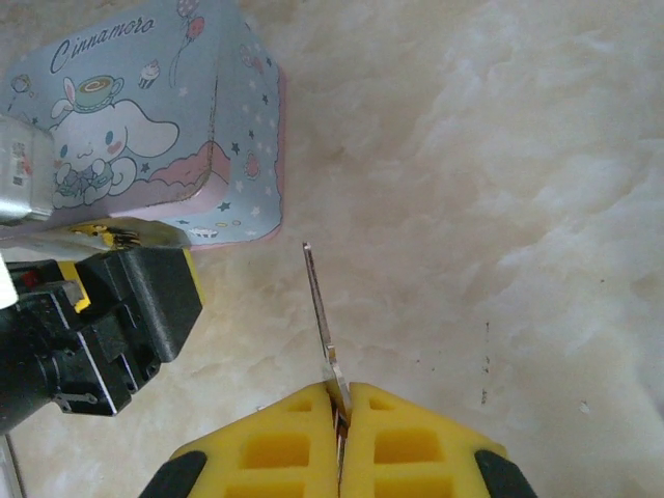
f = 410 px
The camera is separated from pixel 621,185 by 18.5 centimeters.
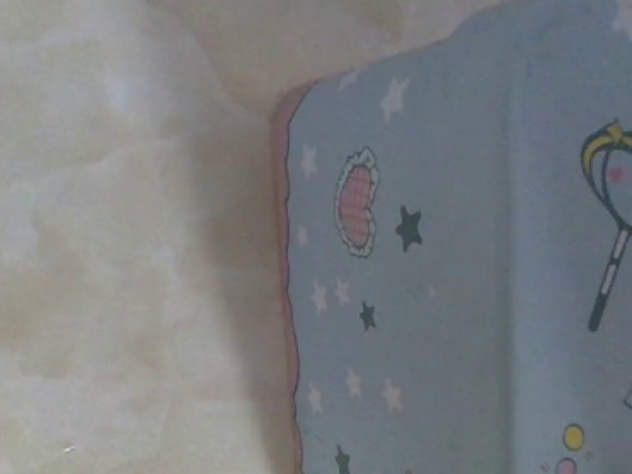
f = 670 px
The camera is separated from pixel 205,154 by 13.8 centimeters.
